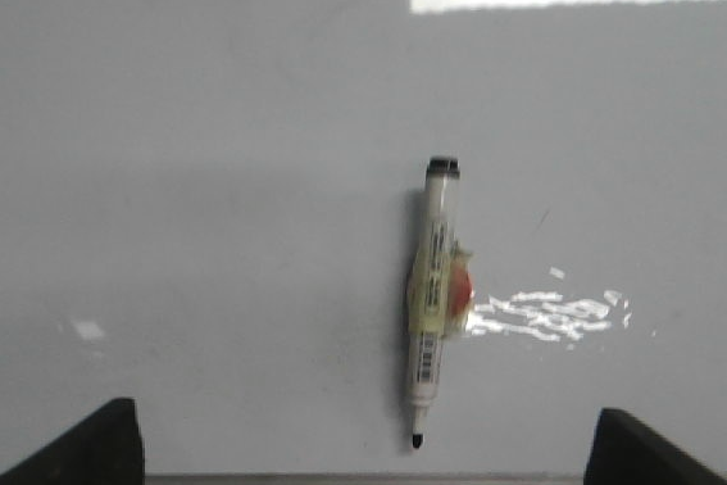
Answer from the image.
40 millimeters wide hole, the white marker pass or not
Yes.
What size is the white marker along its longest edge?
About 134 millimeters.
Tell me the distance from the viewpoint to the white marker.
About 285 millimeters.
